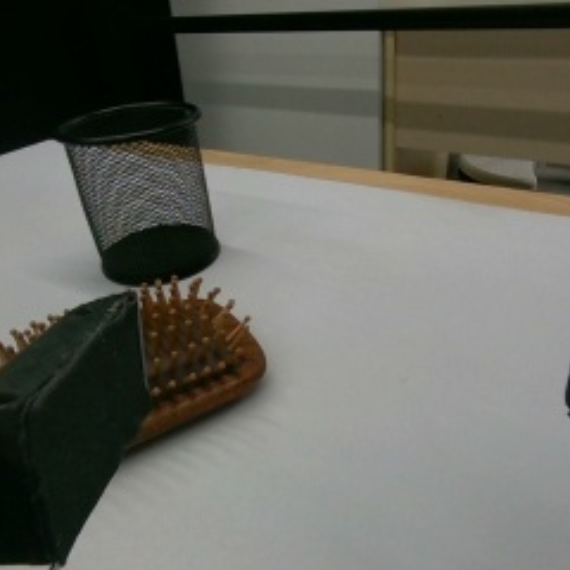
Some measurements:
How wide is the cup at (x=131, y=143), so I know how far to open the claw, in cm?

around 7.6 centimeters

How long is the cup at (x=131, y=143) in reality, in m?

around 0.123 meters

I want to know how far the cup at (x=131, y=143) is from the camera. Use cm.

around 29.8 centimeters

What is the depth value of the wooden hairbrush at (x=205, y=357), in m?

around 0.234 meters

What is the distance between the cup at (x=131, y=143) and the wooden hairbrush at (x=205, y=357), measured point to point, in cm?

around 14.2 centimeters

